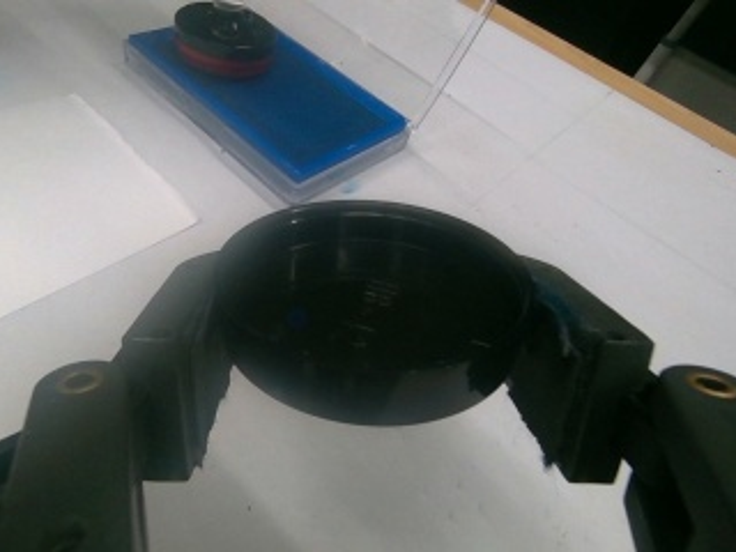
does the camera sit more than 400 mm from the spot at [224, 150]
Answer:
no
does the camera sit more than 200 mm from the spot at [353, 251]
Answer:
no
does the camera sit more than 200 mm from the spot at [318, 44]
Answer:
yes
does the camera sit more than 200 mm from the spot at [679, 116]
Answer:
yes
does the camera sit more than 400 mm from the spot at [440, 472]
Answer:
no
